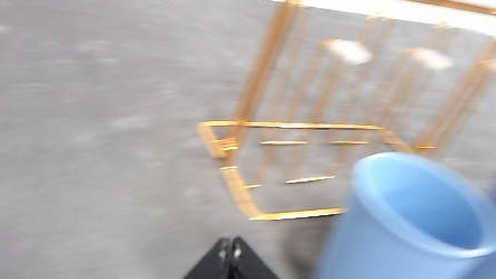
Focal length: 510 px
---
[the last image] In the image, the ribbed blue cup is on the right.
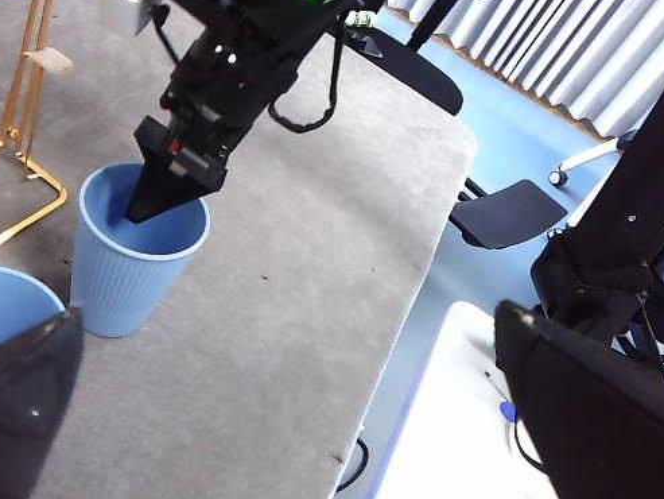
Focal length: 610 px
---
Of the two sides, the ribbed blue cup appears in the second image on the left.
